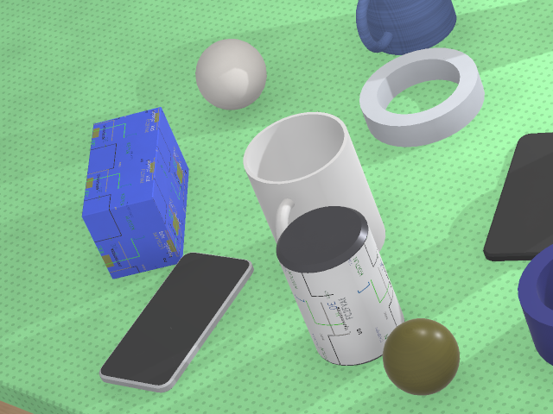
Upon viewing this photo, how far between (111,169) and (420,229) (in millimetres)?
276

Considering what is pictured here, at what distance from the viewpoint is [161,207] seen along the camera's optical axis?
6.169 ft

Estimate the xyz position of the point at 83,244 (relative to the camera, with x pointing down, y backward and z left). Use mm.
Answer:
(33, -1971, 172)

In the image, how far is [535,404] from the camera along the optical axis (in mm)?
1645

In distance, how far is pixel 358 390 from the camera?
1.717m

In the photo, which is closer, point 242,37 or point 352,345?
point 352,345

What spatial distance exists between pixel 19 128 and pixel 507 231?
0.570 meters

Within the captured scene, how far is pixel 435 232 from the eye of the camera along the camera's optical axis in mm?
1831

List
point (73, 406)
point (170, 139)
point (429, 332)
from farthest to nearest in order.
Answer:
point (170, 139)
point (73, 406)
point (429, 332)

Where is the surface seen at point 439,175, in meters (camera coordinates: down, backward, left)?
(-0.027, -1.886, -0.138)

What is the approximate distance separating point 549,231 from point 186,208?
1.160ft

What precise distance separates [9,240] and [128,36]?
0.296 metres

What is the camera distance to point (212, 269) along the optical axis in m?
1.873

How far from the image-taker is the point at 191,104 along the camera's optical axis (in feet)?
6.834

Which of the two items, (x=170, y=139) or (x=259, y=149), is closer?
(x=259, y=149)

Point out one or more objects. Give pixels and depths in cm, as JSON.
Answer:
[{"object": "mug", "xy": [403, 24], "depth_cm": 201.2}]

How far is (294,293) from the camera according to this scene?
1.712 meters

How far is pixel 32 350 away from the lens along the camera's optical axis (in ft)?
6.170
